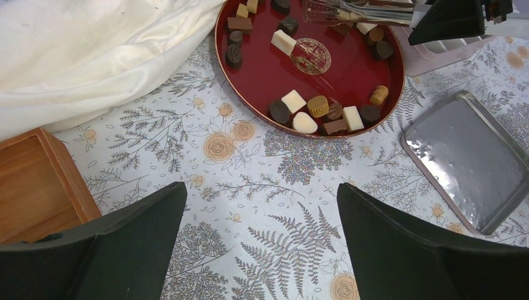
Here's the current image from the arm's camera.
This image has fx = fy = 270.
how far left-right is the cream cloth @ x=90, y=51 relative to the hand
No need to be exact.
From here, 9 inches left.
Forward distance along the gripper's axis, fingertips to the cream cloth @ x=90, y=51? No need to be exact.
9 inches forward.
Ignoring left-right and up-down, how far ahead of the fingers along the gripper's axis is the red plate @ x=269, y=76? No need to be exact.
Estimated 10 inches.
